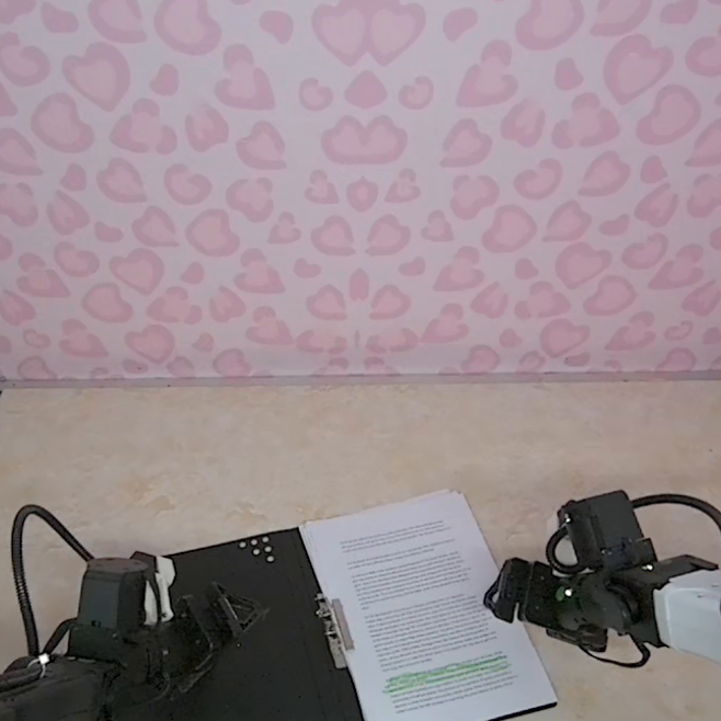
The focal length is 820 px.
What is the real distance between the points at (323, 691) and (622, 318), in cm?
69.0
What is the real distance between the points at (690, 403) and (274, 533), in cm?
65.4
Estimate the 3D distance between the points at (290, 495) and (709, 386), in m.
0.66
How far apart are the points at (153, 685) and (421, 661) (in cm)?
31.2
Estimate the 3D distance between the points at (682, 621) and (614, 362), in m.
0.69
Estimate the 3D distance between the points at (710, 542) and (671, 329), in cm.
33.7
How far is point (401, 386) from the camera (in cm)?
123.3
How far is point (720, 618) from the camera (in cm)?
60.5
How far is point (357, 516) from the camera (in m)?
1.09
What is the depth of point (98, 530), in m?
1.07
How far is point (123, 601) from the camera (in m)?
0.76
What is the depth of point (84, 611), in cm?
74.0
